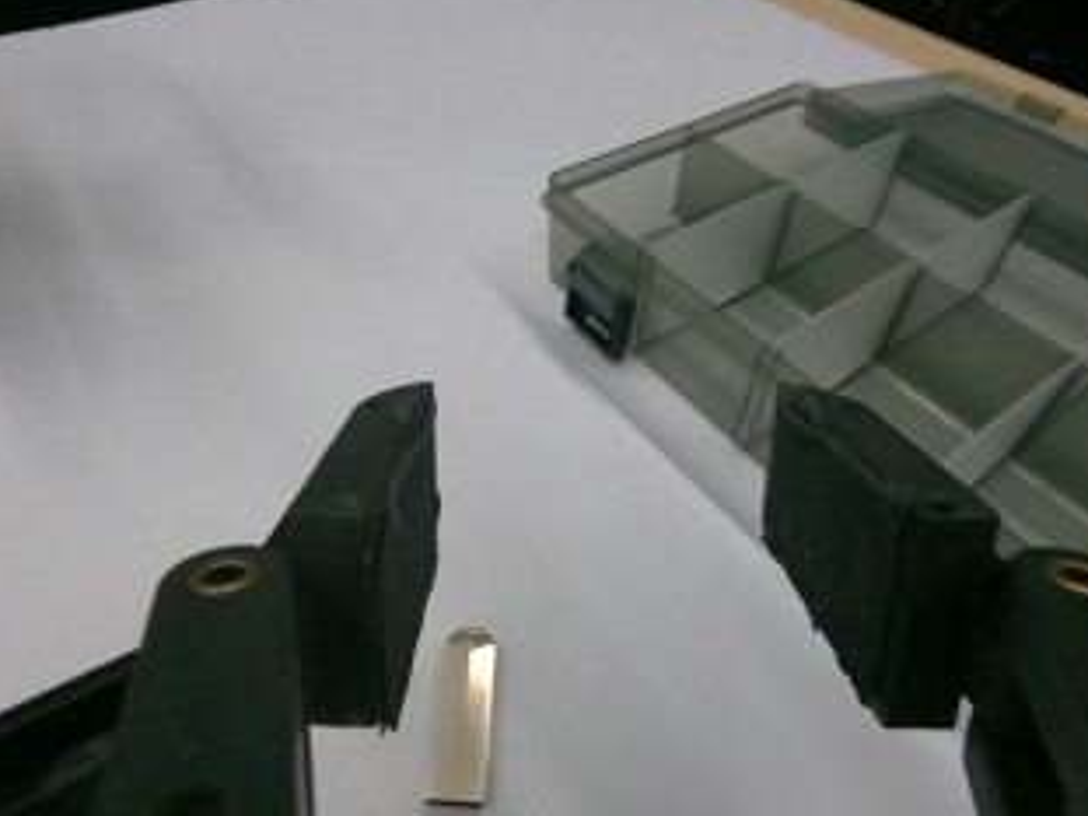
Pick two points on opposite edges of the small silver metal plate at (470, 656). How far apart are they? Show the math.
Actual size ≈ 1.2 cm
Opposite edges: (434, 713), (490, 719)
Size in pixels = √((490 − 434)² + (719 − 713)²) = 56 px
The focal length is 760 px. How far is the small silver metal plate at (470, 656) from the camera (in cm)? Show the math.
Depth = focal length × actual size / size in pixels = 760 × 1.2 / 56 = 16.3 cm
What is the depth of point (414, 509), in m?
0.084
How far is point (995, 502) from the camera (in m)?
0.213
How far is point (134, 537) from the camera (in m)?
0.199
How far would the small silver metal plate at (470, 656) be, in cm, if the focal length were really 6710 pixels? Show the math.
Depth = focal length × actual size / size in pixels = 6710 × 1.2 / 56 = 143.8 cm
